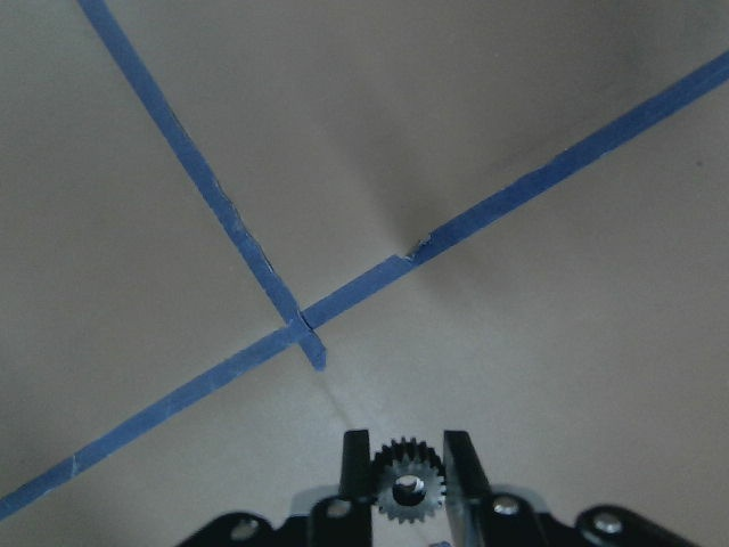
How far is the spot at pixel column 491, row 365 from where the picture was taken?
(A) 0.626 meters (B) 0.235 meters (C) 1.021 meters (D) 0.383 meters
(B) 0.235 meters
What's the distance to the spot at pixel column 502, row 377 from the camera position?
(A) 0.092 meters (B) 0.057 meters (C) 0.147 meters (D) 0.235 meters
(D) 0.235 meters
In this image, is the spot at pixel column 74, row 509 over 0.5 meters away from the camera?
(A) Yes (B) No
(B) No
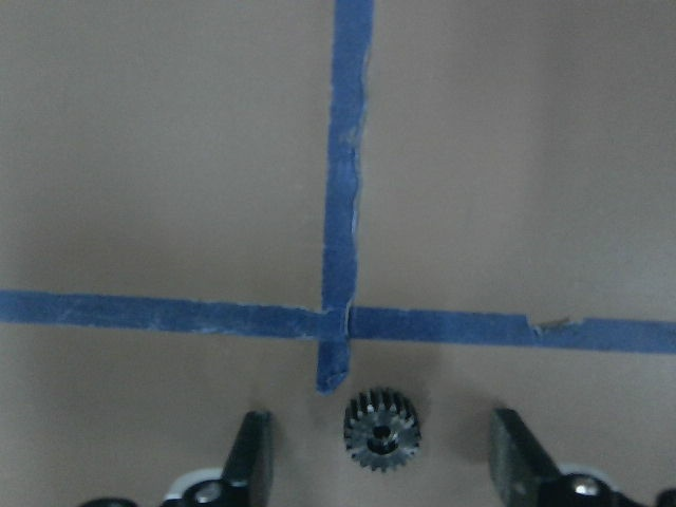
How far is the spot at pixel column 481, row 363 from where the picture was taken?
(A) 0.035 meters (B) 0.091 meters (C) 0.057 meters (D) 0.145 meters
(D) 0.145 meters
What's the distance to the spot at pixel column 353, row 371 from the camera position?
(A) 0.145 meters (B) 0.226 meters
(A) 0.145 meters
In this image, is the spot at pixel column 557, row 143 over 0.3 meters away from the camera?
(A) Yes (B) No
(B) No
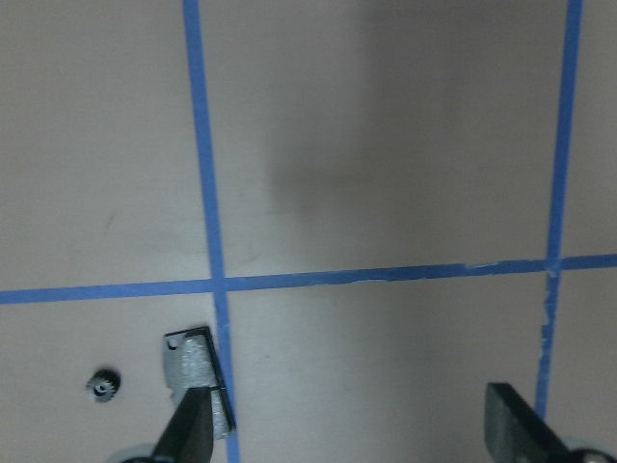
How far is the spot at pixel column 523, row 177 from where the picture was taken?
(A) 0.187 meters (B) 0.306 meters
(B) 0.306 meters
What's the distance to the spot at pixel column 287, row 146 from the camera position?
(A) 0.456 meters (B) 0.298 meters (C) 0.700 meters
(B) 0.298 meters
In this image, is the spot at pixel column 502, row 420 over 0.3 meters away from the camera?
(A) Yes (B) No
(B) No
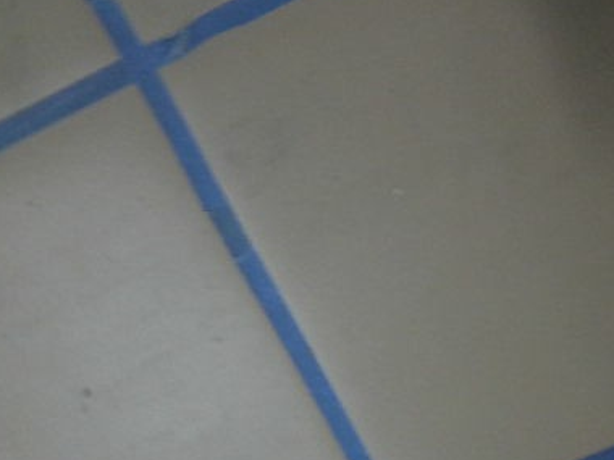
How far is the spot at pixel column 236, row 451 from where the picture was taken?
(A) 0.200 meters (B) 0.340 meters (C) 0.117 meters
(B) 0.340 meters
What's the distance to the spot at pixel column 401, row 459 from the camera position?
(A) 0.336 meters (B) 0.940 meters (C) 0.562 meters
(A) 0.336 meters
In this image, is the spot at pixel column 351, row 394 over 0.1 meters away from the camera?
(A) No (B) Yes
(B) Yes
